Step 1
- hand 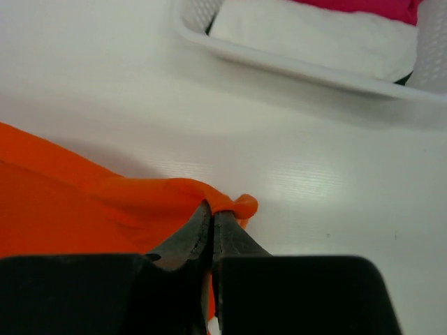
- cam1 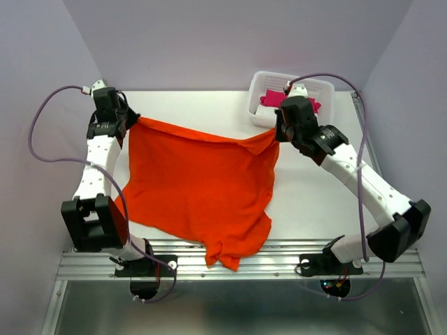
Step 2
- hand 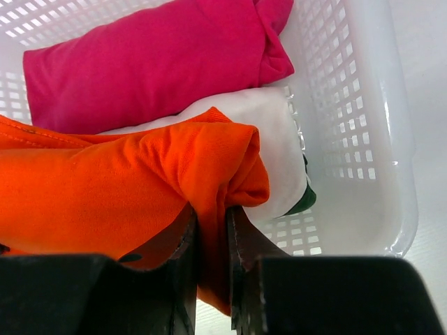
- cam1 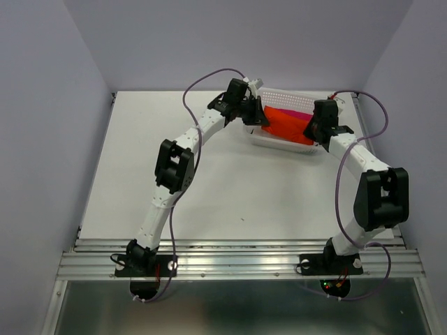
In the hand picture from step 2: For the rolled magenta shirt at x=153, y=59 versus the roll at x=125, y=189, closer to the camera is the roll.
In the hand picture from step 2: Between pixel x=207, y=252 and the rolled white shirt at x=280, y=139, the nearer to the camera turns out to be pixel x=207, y=252.
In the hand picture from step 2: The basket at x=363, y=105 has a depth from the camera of 15 centimetres.
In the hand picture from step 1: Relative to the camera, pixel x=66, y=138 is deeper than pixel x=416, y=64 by 7 centimetres.
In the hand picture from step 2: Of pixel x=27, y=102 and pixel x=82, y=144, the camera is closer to pixel x=82, y=144.
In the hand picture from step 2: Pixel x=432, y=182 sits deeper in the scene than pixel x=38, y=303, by 20 centimetres.
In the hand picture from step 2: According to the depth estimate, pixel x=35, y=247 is 16 centimetres from the camera.
